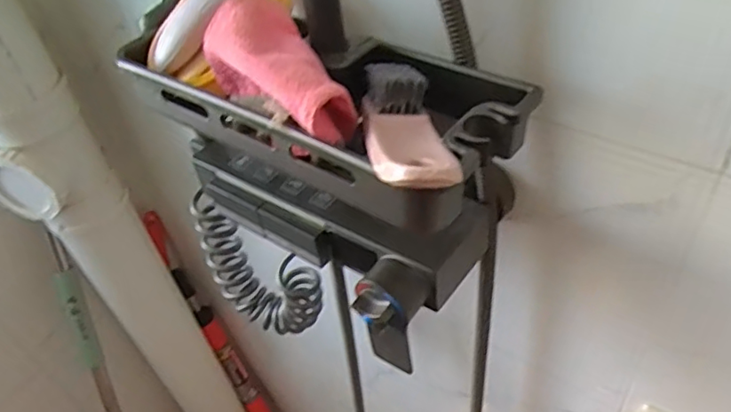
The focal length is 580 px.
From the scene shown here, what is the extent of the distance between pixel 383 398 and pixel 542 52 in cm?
65.4

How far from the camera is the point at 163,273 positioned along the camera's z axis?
39.85 inches

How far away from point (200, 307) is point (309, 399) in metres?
0.323

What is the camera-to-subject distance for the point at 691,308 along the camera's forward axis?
43.9 cm

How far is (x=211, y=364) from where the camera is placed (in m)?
1.235

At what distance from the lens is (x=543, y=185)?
0.431 m

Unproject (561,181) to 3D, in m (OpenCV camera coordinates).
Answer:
(0.139, -0.017, 0.416)

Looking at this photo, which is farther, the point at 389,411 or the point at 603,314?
the point at 389,411

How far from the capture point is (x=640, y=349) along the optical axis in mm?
495

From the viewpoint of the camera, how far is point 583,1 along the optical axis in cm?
33.2

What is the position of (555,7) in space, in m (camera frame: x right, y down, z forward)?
(0.111, -0.116, 0.344)

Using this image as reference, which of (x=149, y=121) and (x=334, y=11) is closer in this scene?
(x=334, y=11)

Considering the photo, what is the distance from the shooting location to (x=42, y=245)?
37.66 inches

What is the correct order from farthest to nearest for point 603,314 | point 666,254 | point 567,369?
point 567,369
point 603,314
point 666,254

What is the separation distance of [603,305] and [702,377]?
9.7cm

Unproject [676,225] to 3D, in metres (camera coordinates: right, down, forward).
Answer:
(0.203, 0.013, 0.382)

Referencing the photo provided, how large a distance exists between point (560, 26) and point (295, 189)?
228 mm

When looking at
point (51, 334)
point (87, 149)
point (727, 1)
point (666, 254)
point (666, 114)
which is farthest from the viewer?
point (51, 334)

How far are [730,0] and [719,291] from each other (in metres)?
0.220

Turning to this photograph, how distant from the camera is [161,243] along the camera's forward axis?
110.9cm

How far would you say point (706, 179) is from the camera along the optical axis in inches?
13.76

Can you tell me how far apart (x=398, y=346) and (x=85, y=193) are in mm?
570

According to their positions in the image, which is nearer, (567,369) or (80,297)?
(567,369)
